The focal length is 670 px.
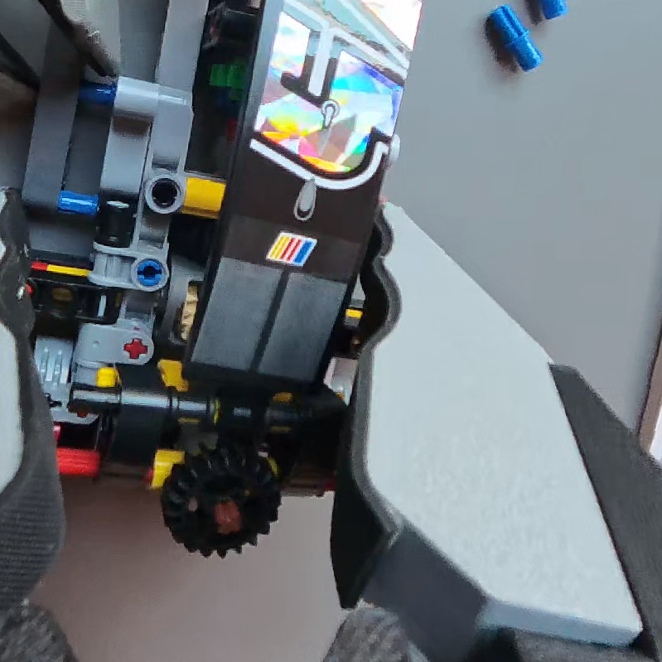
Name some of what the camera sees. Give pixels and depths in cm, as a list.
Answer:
- brick-built model (262,176): 9.8 cm

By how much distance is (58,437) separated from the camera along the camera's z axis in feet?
0.407

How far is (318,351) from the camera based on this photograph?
11.3cm

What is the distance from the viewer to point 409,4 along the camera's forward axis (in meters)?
0.105

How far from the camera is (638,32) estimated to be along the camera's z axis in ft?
0.567

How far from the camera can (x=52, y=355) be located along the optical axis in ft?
0.423

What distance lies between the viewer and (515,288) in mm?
188

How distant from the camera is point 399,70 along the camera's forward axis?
0.105m

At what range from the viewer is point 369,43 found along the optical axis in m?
0.102
